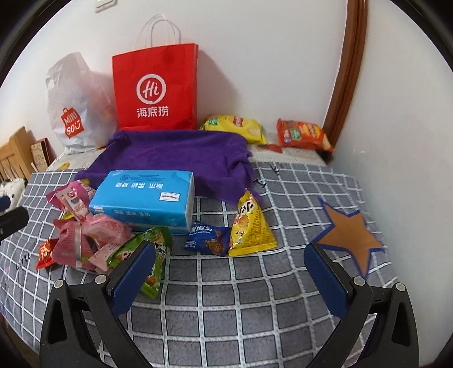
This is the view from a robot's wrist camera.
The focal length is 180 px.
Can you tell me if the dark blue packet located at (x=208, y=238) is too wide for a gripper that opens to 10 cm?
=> No.
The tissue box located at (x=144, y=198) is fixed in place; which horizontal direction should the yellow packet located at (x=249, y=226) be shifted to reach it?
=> left
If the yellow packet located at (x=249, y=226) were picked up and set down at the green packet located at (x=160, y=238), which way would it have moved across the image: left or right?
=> left
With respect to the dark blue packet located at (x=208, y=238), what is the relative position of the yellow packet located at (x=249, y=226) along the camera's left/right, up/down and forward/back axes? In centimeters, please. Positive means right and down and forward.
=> [+5.4, -1.7, -0.5]
